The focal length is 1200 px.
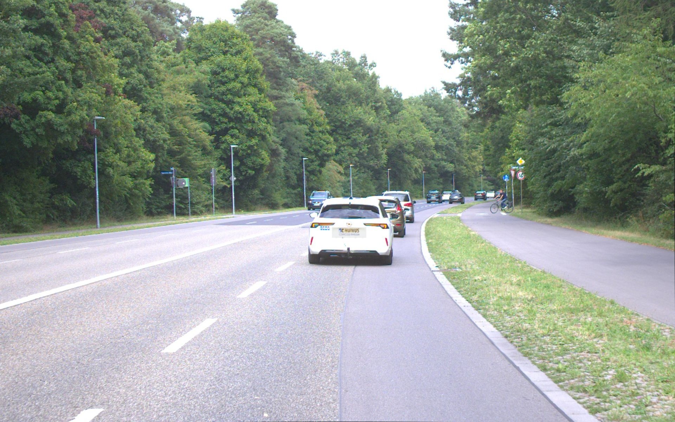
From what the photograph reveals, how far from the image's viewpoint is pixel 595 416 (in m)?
8.27

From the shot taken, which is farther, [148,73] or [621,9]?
[148,73]

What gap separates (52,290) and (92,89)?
1376 inches

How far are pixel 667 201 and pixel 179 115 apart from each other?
146 feet

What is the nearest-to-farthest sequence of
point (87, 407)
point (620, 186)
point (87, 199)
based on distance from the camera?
point (87, 407) < point (620, 186) < point (87, 199)

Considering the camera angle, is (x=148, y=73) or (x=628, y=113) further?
(x=148, y=73)

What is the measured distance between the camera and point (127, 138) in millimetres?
62588

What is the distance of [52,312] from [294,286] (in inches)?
208

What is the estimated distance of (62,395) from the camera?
29.0 ft

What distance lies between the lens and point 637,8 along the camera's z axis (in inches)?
1827

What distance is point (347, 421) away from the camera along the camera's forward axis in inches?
312

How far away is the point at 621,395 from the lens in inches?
356

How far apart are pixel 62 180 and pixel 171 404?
2142 inches

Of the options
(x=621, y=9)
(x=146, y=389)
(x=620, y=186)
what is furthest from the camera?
(x=621, y=9)

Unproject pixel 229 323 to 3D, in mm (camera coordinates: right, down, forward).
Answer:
(-1213, 1330, 13862)

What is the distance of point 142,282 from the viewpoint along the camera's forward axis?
20151mm

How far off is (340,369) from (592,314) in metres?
5.35

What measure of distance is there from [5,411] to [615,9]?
46.3 m

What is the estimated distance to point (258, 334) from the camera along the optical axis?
504 inches

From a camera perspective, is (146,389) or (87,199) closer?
(146,389)

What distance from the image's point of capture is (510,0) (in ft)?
175

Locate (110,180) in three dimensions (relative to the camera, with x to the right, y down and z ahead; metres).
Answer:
(-11.07, -1.30, 59.28)

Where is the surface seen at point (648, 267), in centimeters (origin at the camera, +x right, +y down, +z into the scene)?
(613, 117, 2355)
